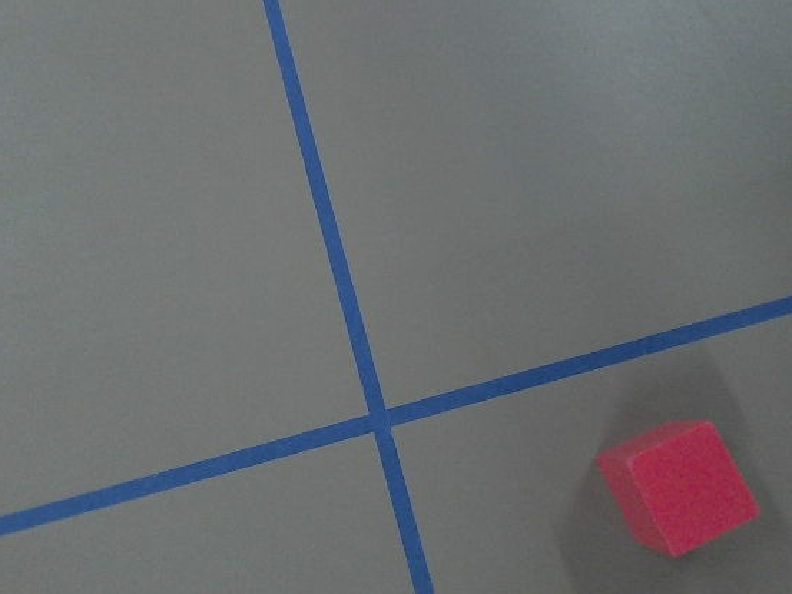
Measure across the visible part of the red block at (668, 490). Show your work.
True span ≈ 6.5 cm
Endpoints: (623, 514), (732, 458)
Apparent span = √((732 - 623)² + (514 - 458)²) = 123 px
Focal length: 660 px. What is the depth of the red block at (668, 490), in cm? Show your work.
Depth = focal length · true span / apparent span = 660 · 6.5 / 123 = 34.9 cm
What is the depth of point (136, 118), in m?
0.428
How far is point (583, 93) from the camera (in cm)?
43.2
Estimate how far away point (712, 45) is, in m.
0.441
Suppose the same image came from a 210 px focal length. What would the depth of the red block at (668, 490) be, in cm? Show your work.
Depth = focal length · true span / apparent span = 210 · 6.5 / 123 = 11.1 cm
